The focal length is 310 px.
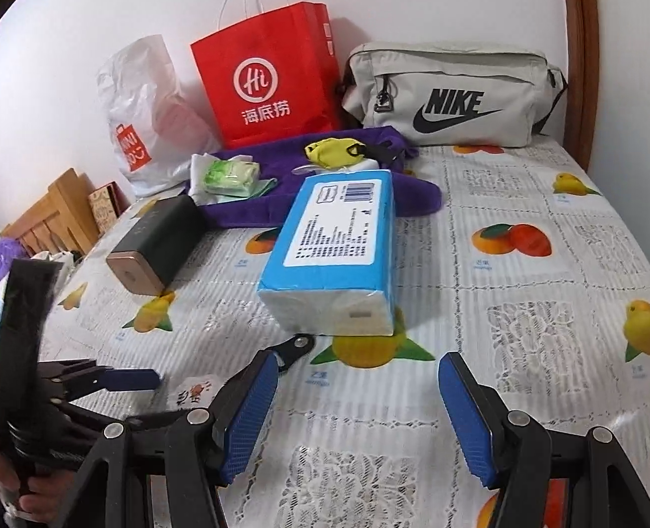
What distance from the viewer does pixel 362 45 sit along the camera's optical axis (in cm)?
40.4

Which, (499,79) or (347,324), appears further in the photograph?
(499,79)

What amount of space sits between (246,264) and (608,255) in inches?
15.29

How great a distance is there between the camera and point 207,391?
218mm

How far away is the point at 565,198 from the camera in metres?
0.29

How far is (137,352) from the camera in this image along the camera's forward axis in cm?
26.8

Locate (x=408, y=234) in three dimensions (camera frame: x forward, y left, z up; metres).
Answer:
(0.301, -0.084, 0.030)

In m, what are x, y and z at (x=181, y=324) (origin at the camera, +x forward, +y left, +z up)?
(0.282, 0.147, -0.059)

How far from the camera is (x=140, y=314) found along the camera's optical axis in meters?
0.31

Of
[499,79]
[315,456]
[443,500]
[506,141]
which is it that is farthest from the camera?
[506,141]

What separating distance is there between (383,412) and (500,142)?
0.45m

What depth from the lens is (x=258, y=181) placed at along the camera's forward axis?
45.0 cm

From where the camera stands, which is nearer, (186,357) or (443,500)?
(443,500)

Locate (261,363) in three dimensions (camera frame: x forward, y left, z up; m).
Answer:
(0.107, 0.024, -0.036)

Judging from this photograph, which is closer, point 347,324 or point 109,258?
point 347,324

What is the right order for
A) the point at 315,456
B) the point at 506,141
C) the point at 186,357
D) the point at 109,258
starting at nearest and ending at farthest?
the point at 315,456 < the point at 186,357 < the point at 109,258 < the point at 506,141

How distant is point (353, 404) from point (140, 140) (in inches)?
23.06

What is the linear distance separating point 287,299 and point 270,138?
419 mm

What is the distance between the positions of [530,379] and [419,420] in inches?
3.20

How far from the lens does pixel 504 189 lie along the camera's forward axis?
32.8 centimetres

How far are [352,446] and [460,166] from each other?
0.38 metres

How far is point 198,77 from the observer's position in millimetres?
569

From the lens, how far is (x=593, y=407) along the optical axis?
4.95 inches
